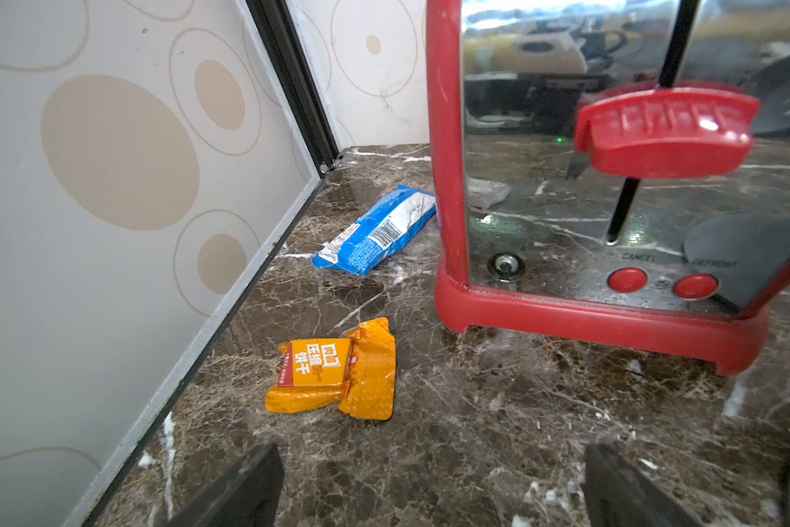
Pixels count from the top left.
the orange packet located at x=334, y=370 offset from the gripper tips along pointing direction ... 9 centimeters
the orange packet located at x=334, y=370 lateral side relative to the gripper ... Left
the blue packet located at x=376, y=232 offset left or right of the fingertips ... 5 centimeters to the left
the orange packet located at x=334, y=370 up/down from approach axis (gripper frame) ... 4 centimeters down
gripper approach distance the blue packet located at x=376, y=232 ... 19 centimeters
